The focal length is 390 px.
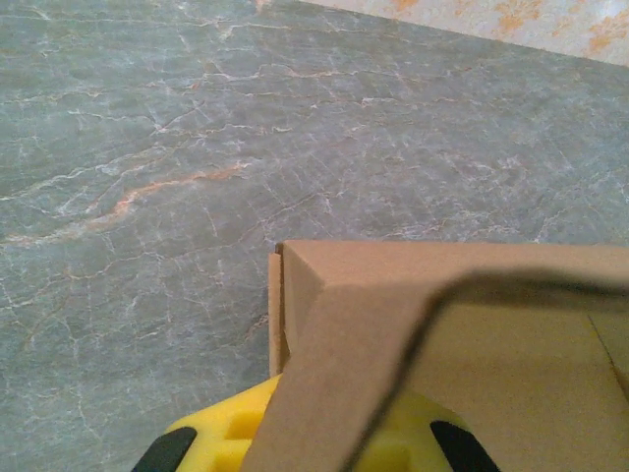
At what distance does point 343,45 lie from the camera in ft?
1.246

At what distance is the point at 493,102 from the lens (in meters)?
0.394

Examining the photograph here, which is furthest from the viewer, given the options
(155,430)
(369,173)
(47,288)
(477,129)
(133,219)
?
(477,129)

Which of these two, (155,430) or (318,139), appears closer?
(155,430)

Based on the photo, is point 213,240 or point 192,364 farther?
point 213,240

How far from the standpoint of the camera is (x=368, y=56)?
1.249 feet

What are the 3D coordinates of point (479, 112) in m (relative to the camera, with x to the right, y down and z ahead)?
(0.166, -0.122, 0.376)

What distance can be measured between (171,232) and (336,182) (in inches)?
4.69

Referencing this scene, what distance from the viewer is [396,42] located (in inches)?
16.12

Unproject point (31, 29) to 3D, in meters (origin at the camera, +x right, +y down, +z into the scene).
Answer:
(-0.206, -0.154, 0.285)

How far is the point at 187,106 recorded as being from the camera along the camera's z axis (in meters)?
0.282

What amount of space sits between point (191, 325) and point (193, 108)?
16.5cm

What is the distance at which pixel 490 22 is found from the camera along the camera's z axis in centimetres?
45.8

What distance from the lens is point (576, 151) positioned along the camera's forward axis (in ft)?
1.257

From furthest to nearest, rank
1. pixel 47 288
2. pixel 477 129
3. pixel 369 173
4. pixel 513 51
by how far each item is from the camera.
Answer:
pixel 513 51
pixel 477 129
pixel 369 173
pixel 47 288

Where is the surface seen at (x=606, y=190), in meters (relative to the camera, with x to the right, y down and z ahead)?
(0.279, -0.044, 0.359)

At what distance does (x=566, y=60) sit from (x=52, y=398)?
0.630m

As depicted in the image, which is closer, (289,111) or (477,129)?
(289,111)

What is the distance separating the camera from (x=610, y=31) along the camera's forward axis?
1.612ft

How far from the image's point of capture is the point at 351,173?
0.287 m

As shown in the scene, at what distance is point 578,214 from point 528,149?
0.249ft

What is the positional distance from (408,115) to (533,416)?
0.822 feet

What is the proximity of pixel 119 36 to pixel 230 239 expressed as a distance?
205 millimetres
